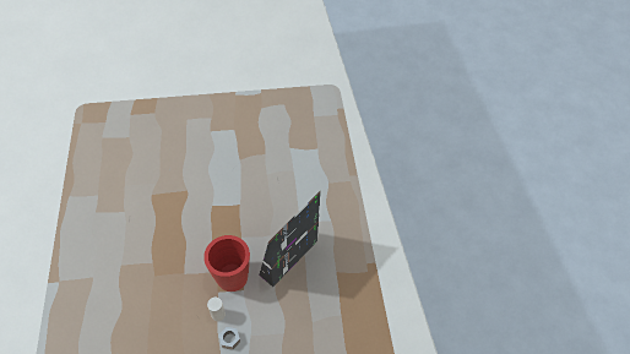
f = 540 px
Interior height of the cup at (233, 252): 1.9 inches
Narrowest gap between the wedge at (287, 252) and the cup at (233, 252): 0.5 inches
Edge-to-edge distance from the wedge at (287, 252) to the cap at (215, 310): 2.1 inches
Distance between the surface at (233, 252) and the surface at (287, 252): 2.5 inches
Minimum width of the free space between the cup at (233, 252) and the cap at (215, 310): 0.6 inches
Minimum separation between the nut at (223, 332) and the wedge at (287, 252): 2.4 inches
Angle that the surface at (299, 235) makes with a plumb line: 0°
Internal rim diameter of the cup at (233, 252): 1.5 inches
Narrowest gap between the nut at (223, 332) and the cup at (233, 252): 1.6 inches
